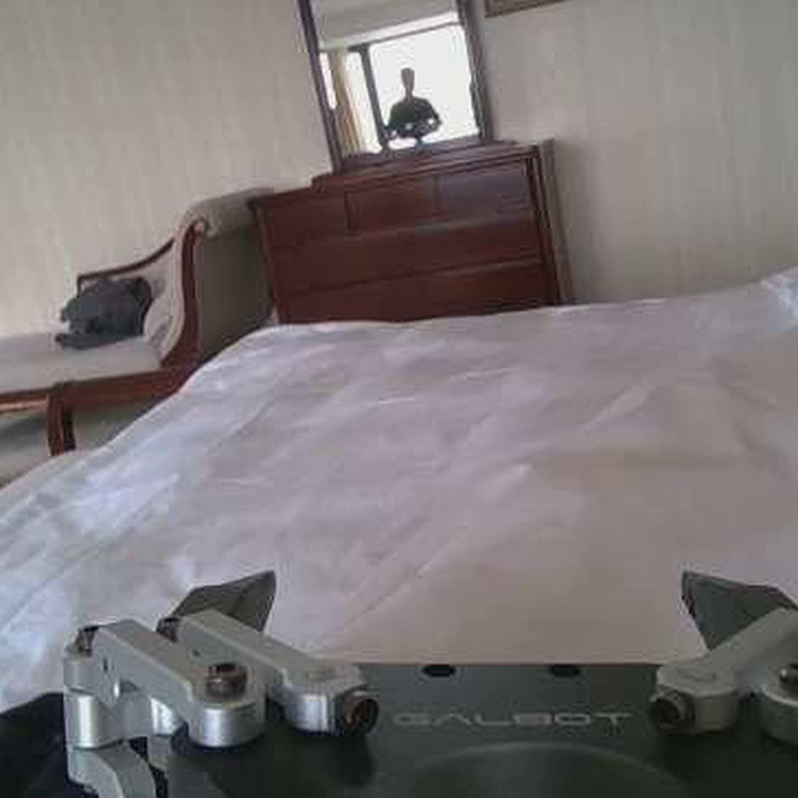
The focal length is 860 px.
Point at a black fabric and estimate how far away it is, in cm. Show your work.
Position in the image: (106, 314)
Edge pixels: (62, 316), (145, 310)
Apparent size = √((145 − 62)² + (316 − 310)²) = 83 px
Physical size ≈ 36.4 cm
Depth = focal length × physical size / apparent size = 860 × 36.4 / 83 = 377.2 cm
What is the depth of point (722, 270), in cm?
354.8
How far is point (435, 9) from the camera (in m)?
3.421
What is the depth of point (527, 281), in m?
3.251
